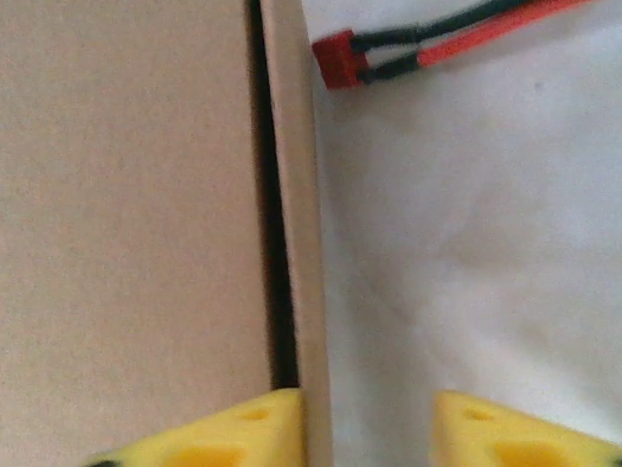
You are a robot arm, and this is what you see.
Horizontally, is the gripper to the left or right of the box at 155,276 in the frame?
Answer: right
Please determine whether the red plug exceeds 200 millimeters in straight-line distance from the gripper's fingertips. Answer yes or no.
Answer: no
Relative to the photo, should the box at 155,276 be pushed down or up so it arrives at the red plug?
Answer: up
